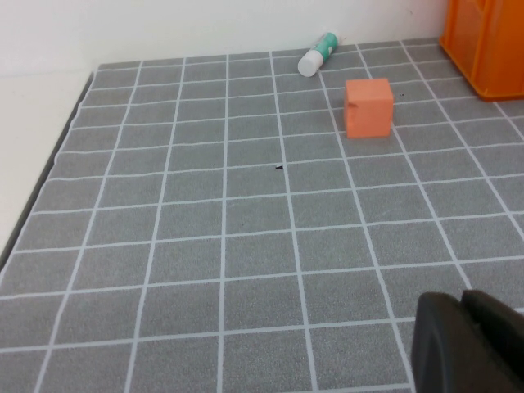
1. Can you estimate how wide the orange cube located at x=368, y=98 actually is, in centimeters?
about 3.9 cm
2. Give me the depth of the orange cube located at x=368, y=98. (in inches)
about 16.2 in
